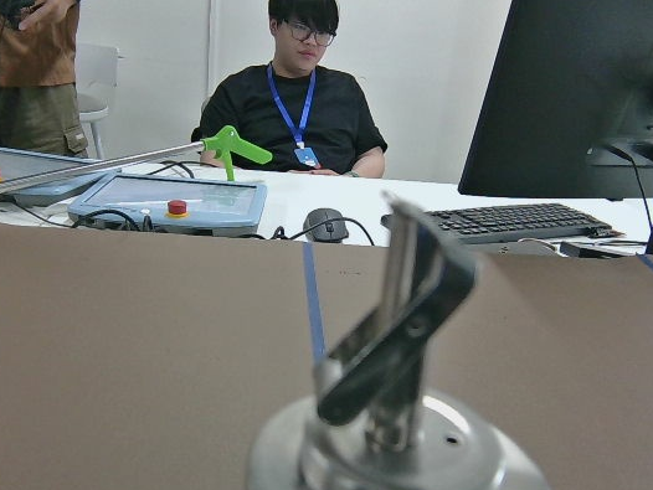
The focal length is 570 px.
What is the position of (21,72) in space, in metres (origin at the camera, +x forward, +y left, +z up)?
(1.434, 0.767, 0.434)

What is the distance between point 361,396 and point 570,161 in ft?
2.360

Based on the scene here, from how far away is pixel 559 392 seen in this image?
0.417 metres

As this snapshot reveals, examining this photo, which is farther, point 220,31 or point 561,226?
point 220,31

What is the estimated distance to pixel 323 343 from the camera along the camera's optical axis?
0.447m

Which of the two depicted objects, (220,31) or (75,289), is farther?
(220,31)

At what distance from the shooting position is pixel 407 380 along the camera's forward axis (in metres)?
0.149

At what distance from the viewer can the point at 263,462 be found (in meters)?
0.142

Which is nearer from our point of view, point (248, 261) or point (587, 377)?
point (587, 377)

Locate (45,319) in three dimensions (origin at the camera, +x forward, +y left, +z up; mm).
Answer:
(436, 215, -57)

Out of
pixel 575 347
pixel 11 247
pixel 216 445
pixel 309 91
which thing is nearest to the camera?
pixel 216 445

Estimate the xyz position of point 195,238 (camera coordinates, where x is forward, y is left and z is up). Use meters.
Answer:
(0.619, 0.142, 0.007)

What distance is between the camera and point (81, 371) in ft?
1.251

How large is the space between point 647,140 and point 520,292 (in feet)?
1.280

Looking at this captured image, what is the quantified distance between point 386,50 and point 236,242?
2.005m

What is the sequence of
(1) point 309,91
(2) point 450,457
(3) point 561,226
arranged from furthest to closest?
(1) point 309,91 > (3) point 561,226 > (2) point 450,457

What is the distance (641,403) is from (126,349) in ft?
1.220

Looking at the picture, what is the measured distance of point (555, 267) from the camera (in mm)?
646

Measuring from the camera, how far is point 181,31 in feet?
7.575

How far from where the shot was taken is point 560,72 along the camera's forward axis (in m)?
0.705

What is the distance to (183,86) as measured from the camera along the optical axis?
7.816 feet

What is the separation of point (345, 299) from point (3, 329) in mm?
274

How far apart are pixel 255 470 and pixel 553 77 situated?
2.258ft
